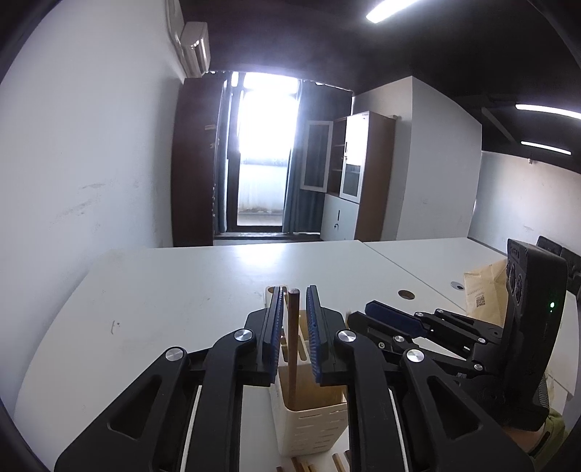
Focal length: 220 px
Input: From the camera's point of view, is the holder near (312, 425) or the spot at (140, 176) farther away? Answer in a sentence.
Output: Comparing how far the spot at (140, 176) and the holder near (312, 425) are from the camera, the farther is the spot at (140, 176).
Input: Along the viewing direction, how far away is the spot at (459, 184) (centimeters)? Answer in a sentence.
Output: From the viewpoint of this photo, the spot at (459, 184) is 220.6 centimeters away.
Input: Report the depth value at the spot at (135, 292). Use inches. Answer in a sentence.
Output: The z-distance from the camera to the spot at (135, 292) is 18.9 inches.
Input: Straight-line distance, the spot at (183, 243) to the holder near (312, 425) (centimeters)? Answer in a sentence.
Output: In the real scene, the spot at (183, 243) and the holder near (312, 425) are separated by 221.2 centimeters, point to point.
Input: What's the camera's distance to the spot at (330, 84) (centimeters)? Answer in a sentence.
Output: The distance from the camera to the spot at (330, 84) is 255.0 centimeters.
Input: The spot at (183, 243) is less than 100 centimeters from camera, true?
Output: no
